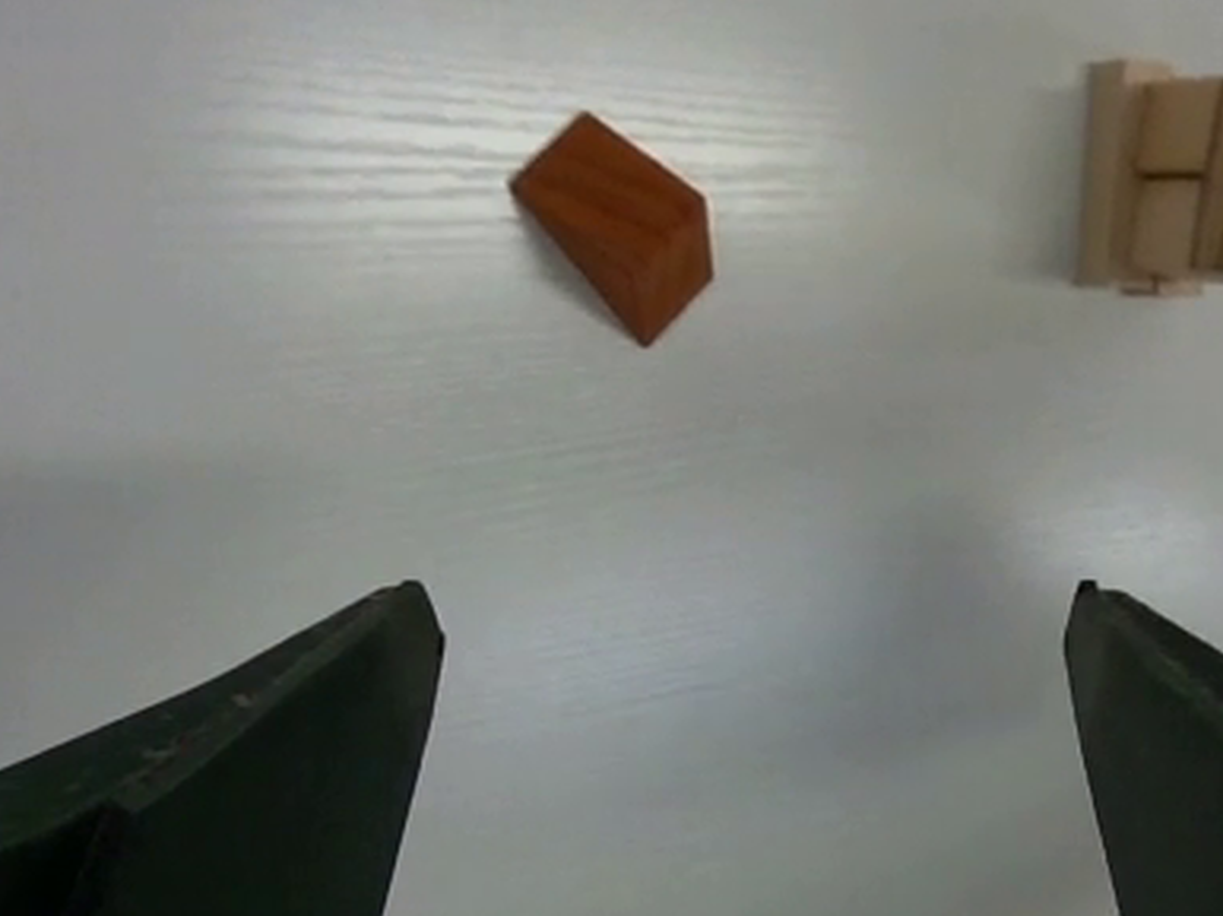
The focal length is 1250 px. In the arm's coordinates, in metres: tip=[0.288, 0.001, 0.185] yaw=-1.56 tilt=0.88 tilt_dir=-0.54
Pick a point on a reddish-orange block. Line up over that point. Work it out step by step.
Reddish-orange block: pixel (616, 213)
Going straight down, the gripper lands at: (365, 436)
Offset right in the picture: about 0.060 m
Offset up in the picture: about 0.053 m
Picture right, in the arm's axes = (cos(yaw), sin(yaw)) = (cos(-1.56), sin(-1.56)) = (0.011, -1.000)
Picture up, in the arm's axes = (-sin(yaw), cos(yaw)) = (1.000, 0.011)
Move = offset right * picture right + offset up * picture up = 0.060 * (0.011, -1.000) + 0.053 * (1.000, 0.011) = (0.054, -0.059) m
Goal = tip + move = (0.288, 0.001) + (0.054, -0.059) = (0.342, -0.058) m
Length of the move = sqrt(0.054^2 + (-0.059)^2) = 0.080 m
Already lined up (within 0.02 m)? 0.080 >= 0.02, so no
